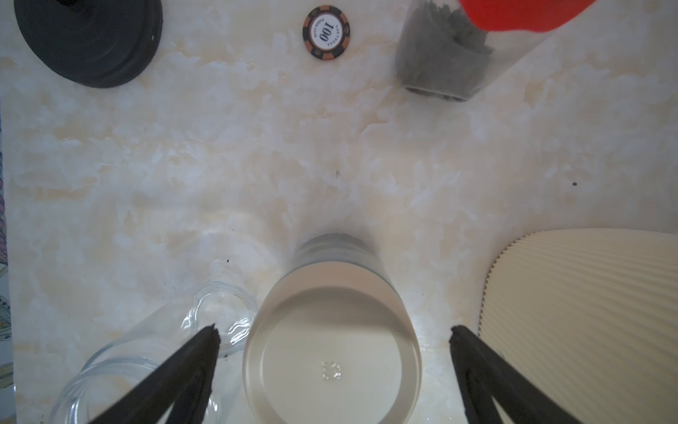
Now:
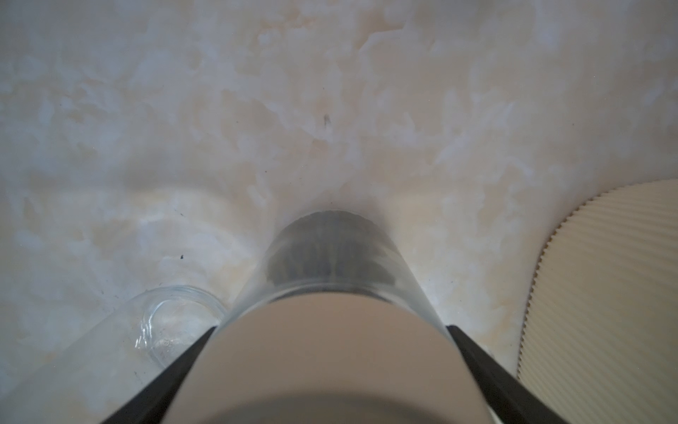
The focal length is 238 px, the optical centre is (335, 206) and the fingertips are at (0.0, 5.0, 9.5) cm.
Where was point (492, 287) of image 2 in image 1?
[453, 301]
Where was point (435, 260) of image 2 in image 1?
[410, 276]
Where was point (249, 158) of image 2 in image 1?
[284, 195]
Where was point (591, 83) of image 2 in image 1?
[510, 162]
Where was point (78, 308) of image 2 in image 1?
[144, 295]
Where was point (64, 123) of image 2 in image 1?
[166, 164]
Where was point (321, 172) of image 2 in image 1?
[332, 207]
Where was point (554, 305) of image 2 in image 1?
[499, 318]
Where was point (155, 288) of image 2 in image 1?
[205, 282]
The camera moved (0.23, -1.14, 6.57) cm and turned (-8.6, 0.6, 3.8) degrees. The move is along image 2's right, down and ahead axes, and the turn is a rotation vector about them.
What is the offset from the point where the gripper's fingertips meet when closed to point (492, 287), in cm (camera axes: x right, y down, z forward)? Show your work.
Match in image 1: (453, 301)
Lens distortion: small
Without the rotation = (453, 301) rotated by (8.6, -0.6, -3.8) degrees = (449, 254)
Shift in x = 449 − 492 = -43 px
Pixels from centre = 449 − 335 = 114 px
Depth = (focal length × move right − pixels from centre × move ahead) / shift = (238 × 0.23 − 114 × 6.57) / (-43) = (54.74 − 748.98) / (-43) = -694.24 / (-43) = 16.1 cm
Right of the camera ≈ 10.7 cm
Down from the camera ≈ 5.1 cm
From the fingertips = (right, down, depth) − fingertips = (10.7, 5.1, 16.1) − (0.0, 5.0, 9.5) = (10.7, 0.1, 6.6) cm
Between the fingers? no
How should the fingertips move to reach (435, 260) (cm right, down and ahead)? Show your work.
Match in image 1: (410, 276)
Lens distortion: small
Without the rotation = (410, 276) rotated by (8.6, -0.6, -3.8) degrees = (408, 234)
Shift in x = 408 − 435 = -27 px
Pixels from centre = 408 − 335 = 73 px
Depth = (focal length × move right − pixels from centre × move ahead) / shift = (238 × 0.23 − 73 × 6.57) / (-27) = (54.74 − 479.61) / (-27) = -424.87 / (-27) = 15.7 cm
Right of the camera ≈ 6.6 cm
Down from the camera ≈ 3.3 cm
From the fingertips = (right, down, depth) − fingertips = (6.6, 3.3, 15.7) − (0.0, 5.0, 9.5) = (6.6, -1.7, 6.2) cm
Between the fingers? no
